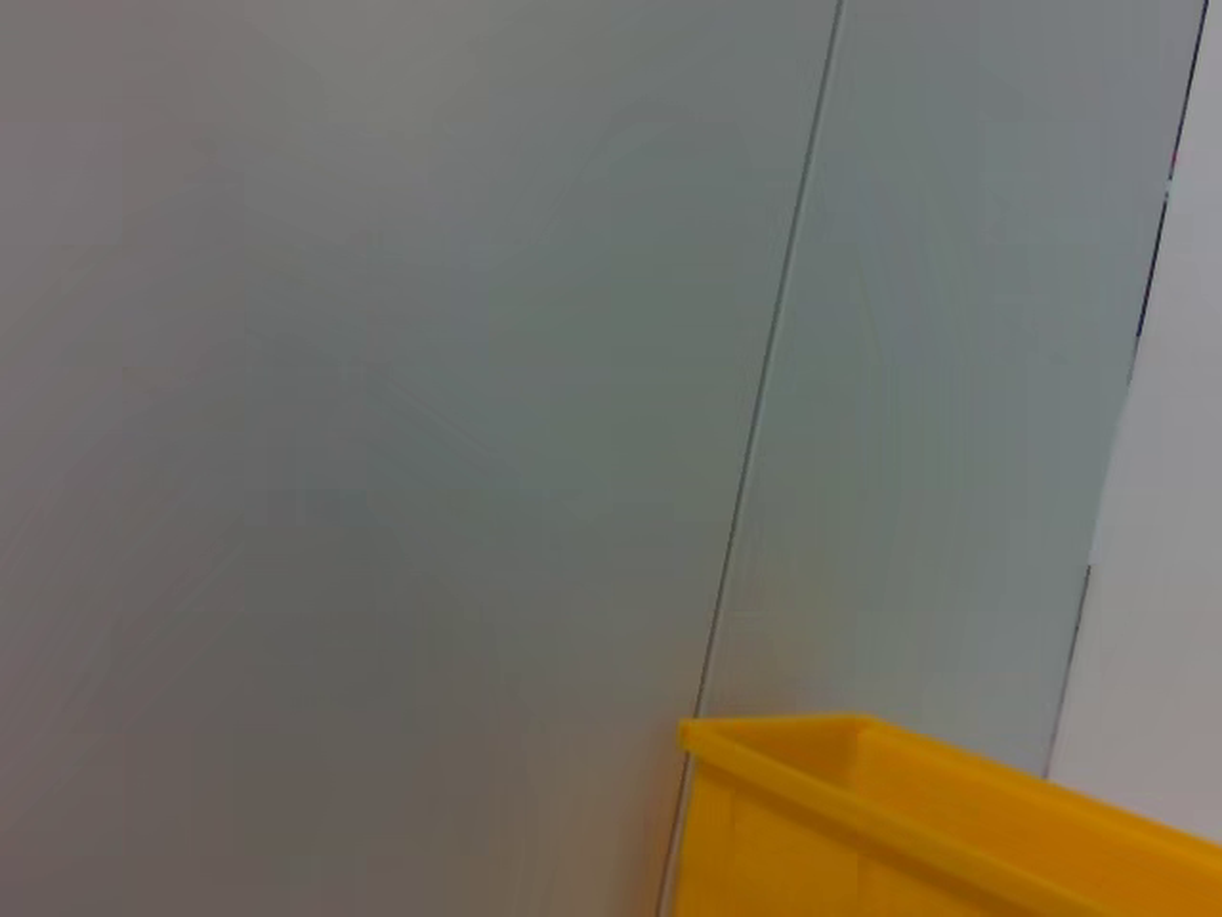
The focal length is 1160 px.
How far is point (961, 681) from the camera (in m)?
0.704
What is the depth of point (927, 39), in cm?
57.1
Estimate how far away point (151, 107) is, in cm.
32.1
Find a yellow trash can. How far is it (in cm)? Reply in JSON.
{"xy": [898, 822], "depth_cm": 41.6}
